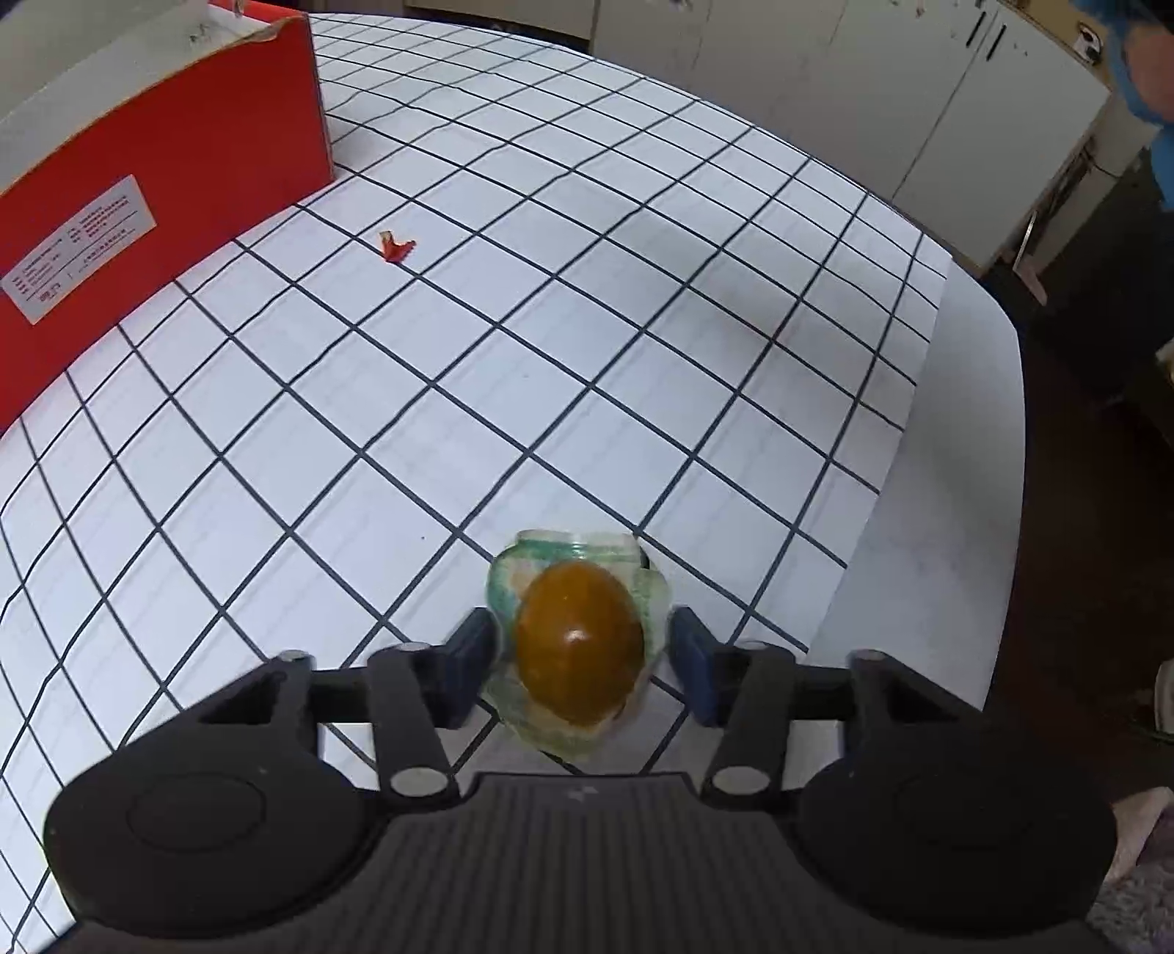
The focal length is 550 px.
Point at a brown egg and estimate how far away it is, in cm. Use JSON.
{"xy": [577, 627], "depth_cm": 12.2}
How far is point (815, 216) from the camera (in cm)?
27.8
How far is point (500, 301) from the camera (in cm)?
22.0
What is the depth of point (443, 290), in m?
0.22
